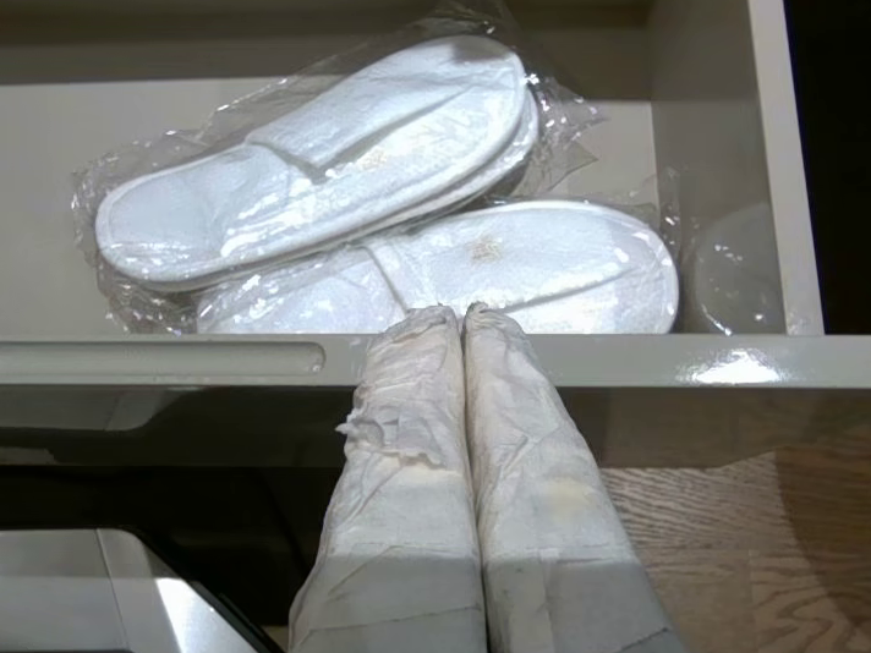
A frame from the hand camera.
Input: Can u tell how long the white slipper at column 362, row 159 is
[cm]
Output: Roughly 26.0 centimetres at its longest.
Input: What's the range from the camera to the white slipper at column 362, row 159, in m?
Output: It's 0.458 metres away.
